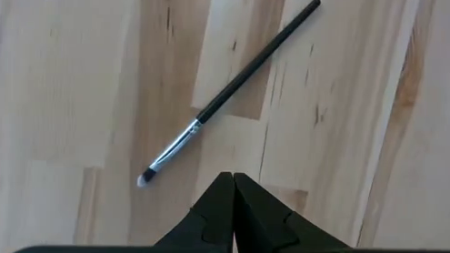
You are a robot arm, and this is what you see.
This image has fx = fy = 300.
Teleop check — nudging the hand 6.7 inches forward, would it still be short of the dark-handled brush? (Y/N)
N

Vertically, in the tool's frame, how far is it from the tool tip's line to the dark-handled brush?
Up 0.9 inches

